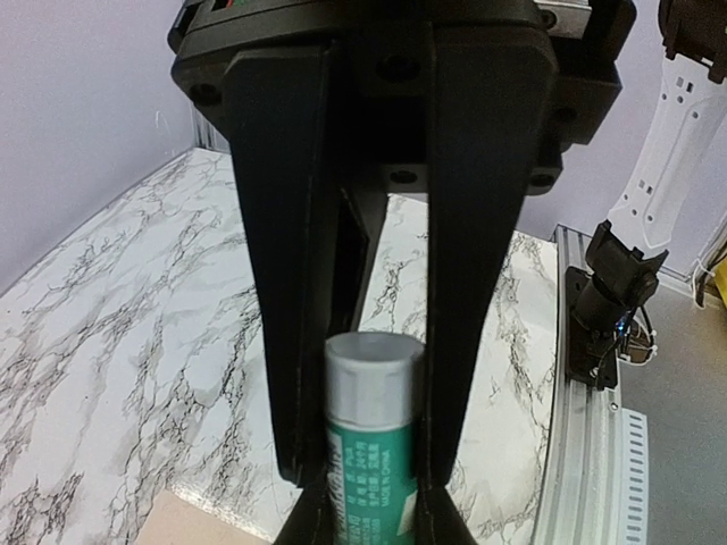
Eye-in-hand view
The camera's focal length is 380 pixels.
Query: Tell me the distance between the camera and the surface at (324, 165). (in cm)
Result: 5.6 cm
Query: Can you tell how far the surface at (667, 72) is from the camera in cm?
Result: 22.7 cm
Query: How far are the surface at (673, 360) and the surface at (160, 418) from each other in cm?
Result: 61.7 cm
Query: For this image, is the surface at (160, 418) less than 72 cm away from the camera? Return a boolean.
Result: true
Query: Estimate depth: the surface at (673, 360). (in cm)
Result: 40.4 cm
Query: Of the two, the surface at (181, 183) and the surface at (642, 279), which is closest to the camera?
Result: the surface at (642, 279)
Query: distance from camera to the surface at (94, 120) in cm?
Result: 47.6 cm
